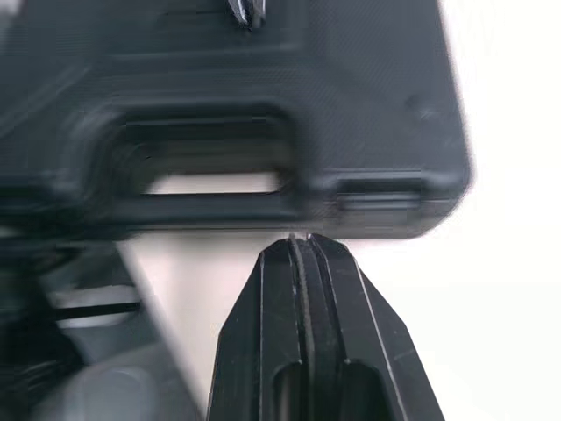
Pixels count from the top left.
Is the case at (351, 105) more than 20cm from where the picture was taken?
No
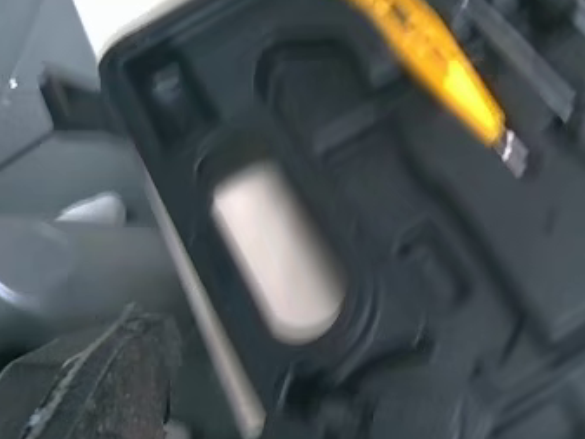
Is the slim yellow tester pen at (417, 32) more than 11cm from where the picture was taken?
Yes
